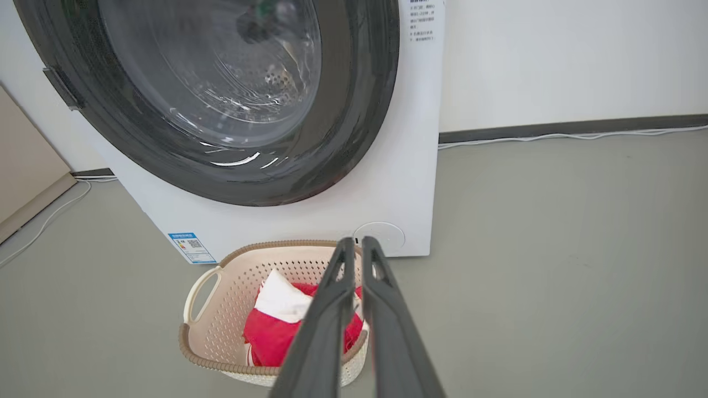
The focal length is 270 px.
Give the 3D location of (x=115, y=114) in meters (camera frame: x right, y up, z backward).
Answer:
(-0.368, 0.134, -0.406)

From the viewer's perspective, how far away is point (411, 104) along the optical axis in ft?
1.26

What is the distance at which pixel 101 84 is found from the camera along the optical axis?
38.5 cm

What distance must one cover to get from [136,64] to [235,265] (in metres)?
0.36

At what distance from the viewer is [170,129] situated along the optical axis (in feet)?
1.43

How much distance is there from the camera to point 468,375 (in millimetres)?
438

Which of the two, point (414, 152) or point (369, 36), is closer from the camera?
point (369, 36)

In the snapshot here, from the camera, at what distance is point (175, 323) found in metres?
0.58

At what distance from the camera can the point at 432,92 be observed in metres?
0.37

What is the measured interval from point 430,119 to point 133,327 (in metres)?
0.76

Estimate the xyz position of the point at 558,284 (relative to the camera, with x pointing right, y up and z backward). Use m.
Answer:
(0.401, -0.165, -0.525)

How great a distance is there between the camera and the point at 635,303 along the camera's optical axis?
0.47 m

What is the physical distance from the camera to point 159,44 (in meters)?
0.38

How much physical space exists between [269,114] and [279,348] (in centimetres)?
35.7

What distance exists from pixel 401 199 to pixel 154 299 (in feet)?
2.07

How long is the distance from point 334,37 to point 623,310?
2.147ft

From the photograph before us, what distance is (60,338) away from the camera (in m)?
0.60

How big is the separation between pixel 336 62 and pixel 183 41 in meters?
0.24

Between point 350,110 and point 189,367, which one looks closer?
point 350,110

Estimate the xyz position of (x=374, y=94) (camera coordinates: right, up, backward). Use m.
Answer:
(0.026, 0.131, -0.336)

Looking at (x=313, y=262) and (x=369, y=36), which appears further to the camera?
(x=313, y=262)
